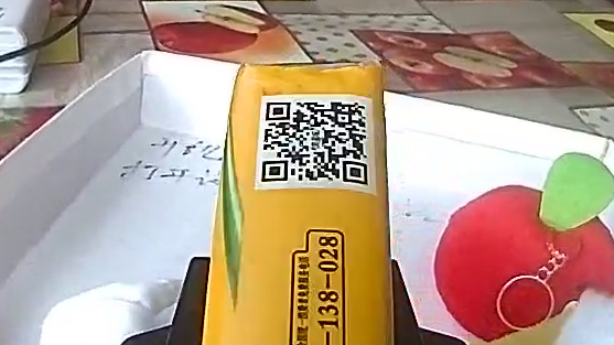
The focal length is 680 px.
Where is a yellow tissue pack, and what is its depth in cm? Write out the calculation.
Location: (300, 281)
Edge pixels: (206, 305), (390, 305)
Size in pixels = 390 - 206 = 184 px
True size ≈ 2.4 cm
Depth = focal length × true size / size in pixels = 680 × 2.4 / 184 = 8.9 cm
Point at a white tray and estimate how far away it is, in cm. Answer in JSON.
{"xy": [99, 127], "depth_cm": 30.8}
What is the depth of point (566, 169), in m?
0.242
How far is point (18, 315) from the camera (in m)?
0.218
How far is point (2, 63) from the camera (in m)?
0.373
